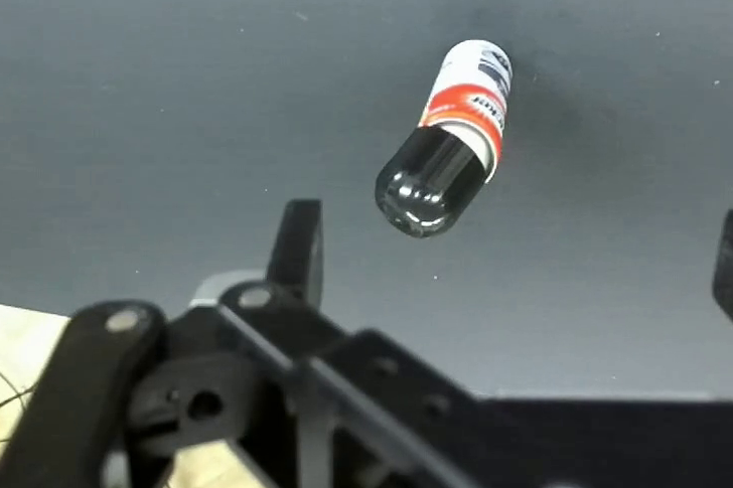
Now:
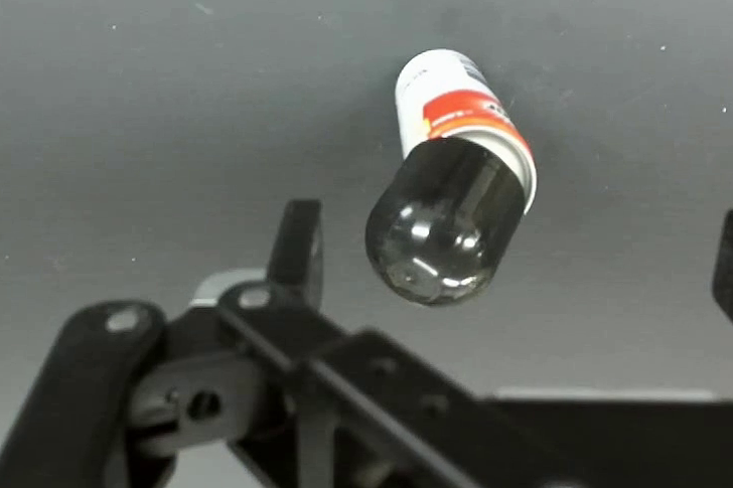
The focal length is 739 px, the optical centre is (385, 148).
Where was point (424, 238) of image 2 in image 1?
[408, 197]
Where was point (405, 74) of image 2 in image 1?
[446, 59]
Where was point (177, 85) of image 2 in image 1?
[285, 68]
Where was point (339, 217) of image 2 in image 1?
hidden
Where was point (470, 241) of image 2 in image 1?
[434, 198]
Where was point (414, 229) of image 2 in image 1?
[401, 189]
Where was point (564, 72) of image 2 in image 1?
[574, 55]
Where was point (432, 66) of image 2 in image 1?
[456, 59]
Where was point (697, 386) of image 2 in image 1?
[707, 306]
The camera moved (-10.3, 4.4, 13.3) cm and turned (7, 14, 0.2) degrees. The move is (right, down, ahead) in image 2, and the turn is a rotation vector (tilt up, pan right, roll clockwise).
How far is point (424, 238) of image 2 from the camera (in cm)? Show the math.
Match in image 1: (408, 197)
Lens distortion: small
With the camera's turn undone = (408, 197) rotated by (-7, -14, -0.2) degrees = (224, 292)
Disparity in x = 224 - 424 = -200 px
Pixels from centre = 224 - 385 = -161 px
Depth = (focal length × move right - pixels from centre × move ahead) / disparity = (739 × (-10.3) - (-161) × 13.3) / (-200) = (-7611.7 - (-2141.3)) / (-200) = -5470.4 / (-200) = 27.4 cm
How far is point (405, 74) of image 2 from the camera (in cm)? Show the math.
Match in image 1: (446, 59)
Lens distortion: small
With the camera's turn undone = (446, 59) rotated by (-7, -14, -0.2) degrees = (264, 150)
Disparity in x = 264 - 405 = -141 px
Pixels from centre = 264 - 385 = -121 px
Depth = (focal length × move right - pixels from centre × move ahead) / disparity = (739 × (-10.3) - (-121) × 13.3) / (-141) = (-7611.7 - (-1609.3)) / (-141) = -6002.4 / (-141) = 42.6 cm
